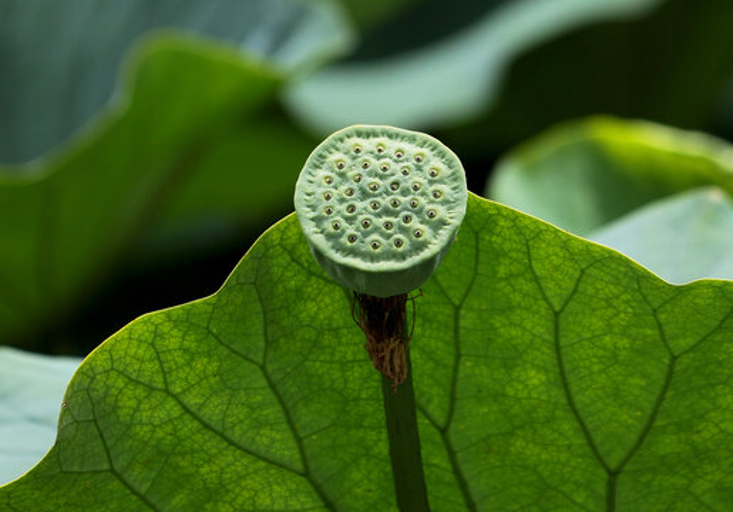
**Would a 5 centimeters slot accommodate the lotus seed pod at (380, 206) widthwise? Reply YES or NO.**
NO

**Give me the range from the camera to the lotus seed pod at (380, 206). [cm]**
87.9 centimeters

